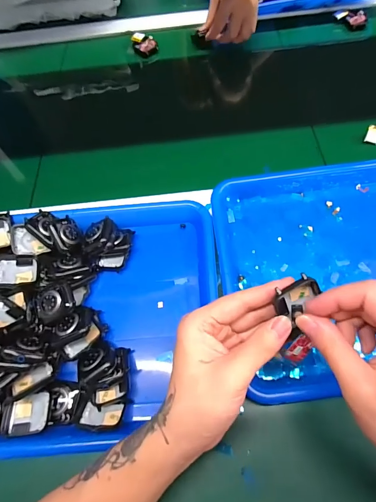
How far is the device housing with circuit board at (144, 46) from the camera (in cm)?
58.1
